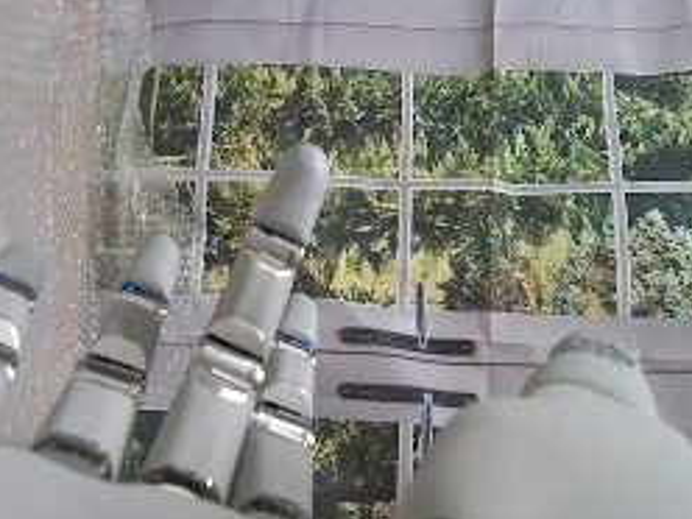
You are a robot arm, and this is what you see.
[INFO] depth difference (pixel [272, 54] farther than pixel [302, 372]): 0.51 m
[INFO] pixel [244, 166] camera range: 0.61 m
[INFO] depth reading for pixel [51, 168]: 0.46 m
[INFO] pixel [567, 138] camera distance: 0.65 m
